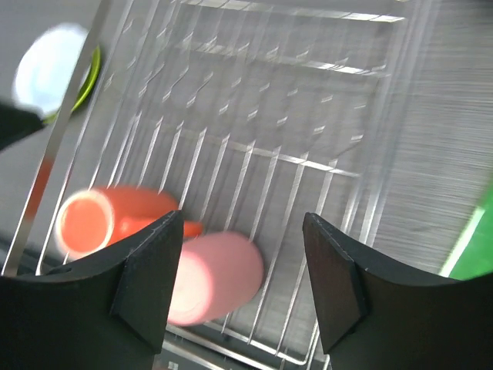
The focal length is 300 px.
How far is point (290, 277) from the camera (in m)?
0.314
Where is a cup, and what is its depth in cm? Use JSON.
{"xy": [96, 217], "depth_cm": 24.6}
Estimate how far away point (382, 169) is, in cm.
30.7
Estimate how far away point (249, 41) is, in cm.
38.5
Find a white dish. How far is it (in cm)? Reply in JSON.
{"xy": [45, 69], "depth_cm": 47.6}
